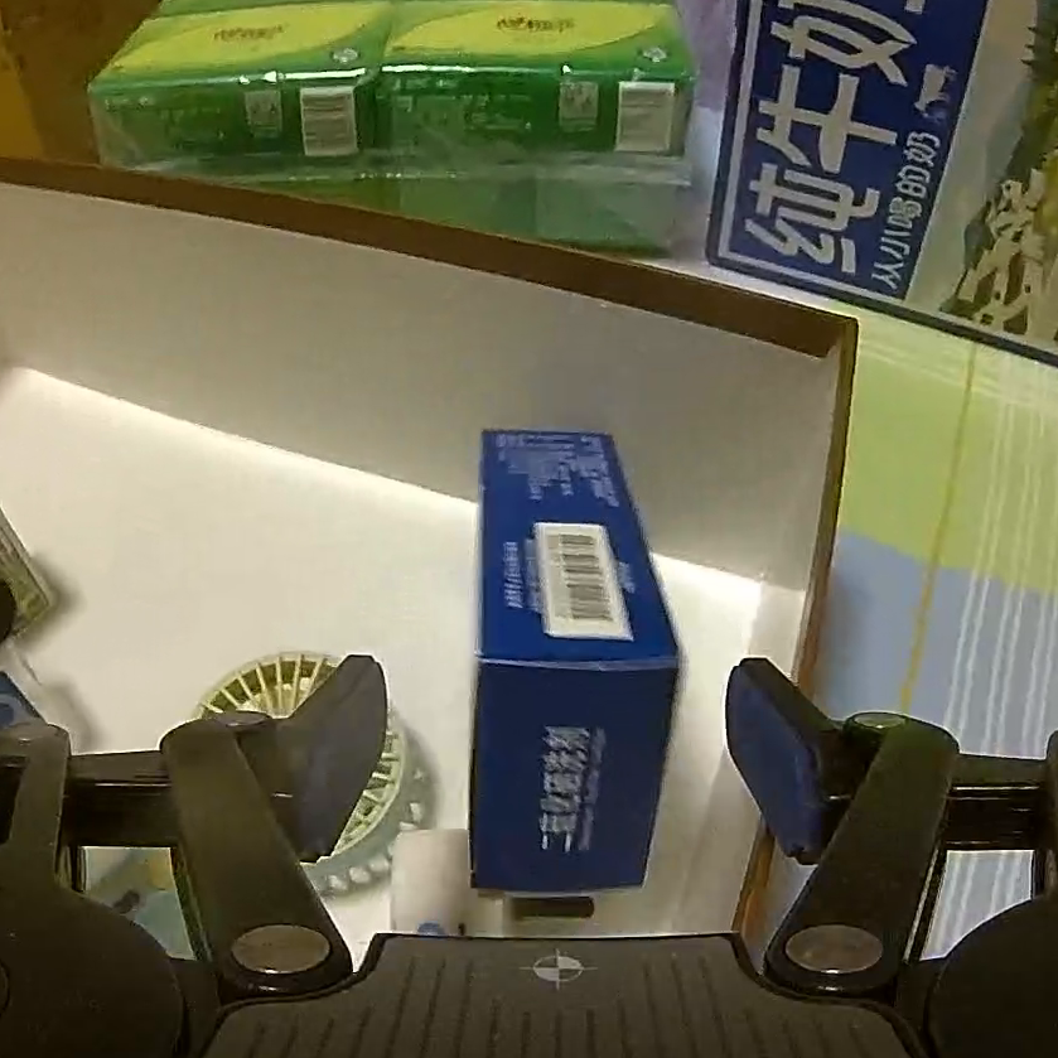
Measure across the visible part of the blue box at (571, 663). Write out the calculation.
Physical size ≈ 3.7 cm
Endpoints: (478, 661), (678, 666)
Size in the image = √((678 - 478)² + (666 - 661)²) = 200 px
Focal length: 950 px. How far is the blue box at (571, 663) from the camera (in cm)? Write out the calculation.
Distance from the camera = focal length · physical size / size in the image = 950 · 3.7 / 200 = 17.6 cm
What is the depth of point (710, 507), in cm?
29.3
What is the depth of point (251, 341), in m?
0.308
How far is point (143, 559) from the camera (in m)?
0.315
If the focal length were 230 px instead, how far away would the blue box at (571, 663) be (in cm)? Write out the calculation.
Distance from the camera = focal length · physical size / size in the image = 230 · 3.7 / 200 = 4.3 cm
